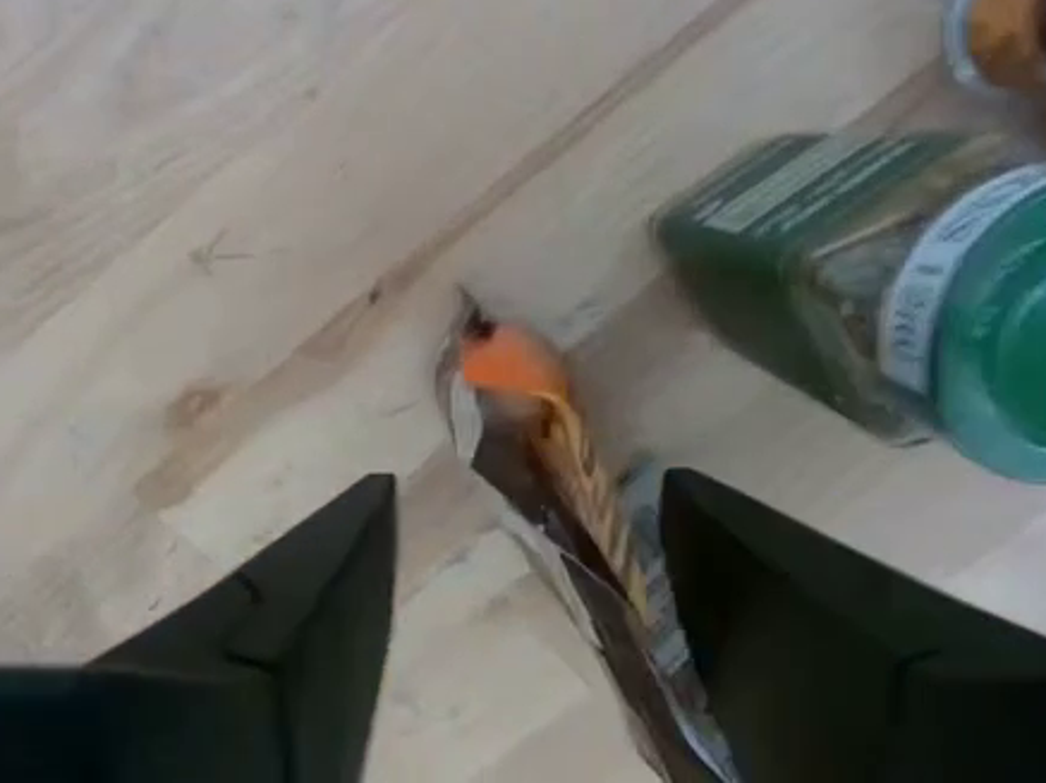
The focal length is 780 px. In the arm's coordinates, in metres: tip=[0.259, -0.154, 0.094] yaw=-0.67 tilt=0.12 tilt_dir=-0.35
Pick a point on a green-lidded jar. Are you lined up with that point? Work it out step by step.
Green-lidded jar: pixel (975, 281)
Where the gripper would land: (449, 317)
Error right in the picture ≈ 0.059 m
Error up in the picture ≈ 0.030 m
Picture right, in the arm's axes = (cos(yaw), sin(yaw)) = (cos(-0.67), sin(-0.67)) = (0.784, -0.621)
Picture up, in the arm's axes = (-sin(yaw), cos(yaw)) = (0.621, 0.784)
Move = error right × picture right + error up × picture up = 0.059 × (0.784, -0.621) + 0.030 × (0.621, 0.784) = (0.065, -0.013) m
New position = tip + move = (0.259, -0.154) + (0.065, -0.013) = (0.324, -0.167) m
Distance to move = √(0.065² + (-0.013)²) = 0.066 m
Lined up (within 0.02 m)? 0.066 ≥ 0.02, so no
